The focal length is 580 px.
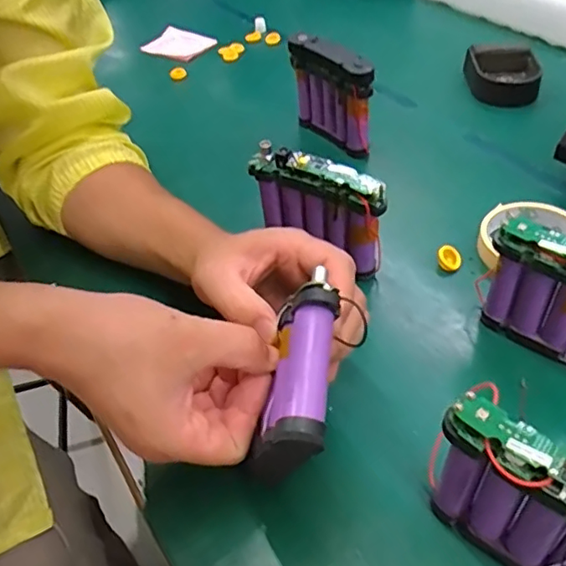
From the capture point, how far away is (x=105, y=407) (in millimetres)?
289

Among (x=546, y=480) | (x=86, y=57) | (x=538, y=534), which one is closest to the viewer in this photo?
(x=546, y=480)

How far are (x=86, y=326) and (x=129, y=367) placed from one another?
0.028 meters

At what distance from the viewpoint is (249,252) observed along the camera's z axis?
1.208 feet

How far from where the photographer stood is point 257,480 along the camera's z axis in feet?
1.183

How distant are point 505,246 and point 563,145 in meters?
0.204

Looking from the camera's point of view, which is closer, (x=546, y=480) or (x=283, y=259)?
(x=546, y=480)

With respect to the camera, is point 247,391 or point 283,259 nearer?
point 247,391

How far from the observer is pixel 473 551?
330 millimetres

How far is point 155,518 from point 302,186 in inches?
10.34

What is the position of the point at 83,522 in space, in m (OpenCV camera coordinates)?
(-0.200, 0.239, 0.577)

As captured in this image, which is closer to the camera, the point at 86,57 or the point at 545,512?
the point at 545,512

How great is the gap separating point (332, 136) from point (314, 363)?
399 millimetres

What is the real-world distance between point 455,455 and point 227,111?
2.252 ft

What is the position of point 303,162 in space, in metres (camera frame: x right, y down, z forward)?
(0.016, -0.094, 0.449)

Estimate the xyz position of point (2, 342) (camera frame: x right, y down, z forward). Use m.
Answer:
(-0.133, 0.028, 0.274)

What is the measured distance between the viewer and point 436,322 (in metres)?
0.445

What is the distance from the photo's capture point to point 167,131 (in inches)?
32.92

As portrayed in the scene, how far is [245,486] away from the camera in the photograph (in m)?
0.358

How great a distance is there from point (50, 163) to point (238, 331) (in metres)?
0.296

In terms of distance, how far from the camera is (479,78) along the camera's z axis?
682 millimetres

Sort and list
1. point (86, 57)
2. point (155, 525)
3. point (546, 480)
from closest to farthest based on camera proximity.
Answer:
point (546, 480), point (155, 525), point (86, 57)

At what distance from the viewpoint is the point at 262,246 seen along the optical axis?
0.366m
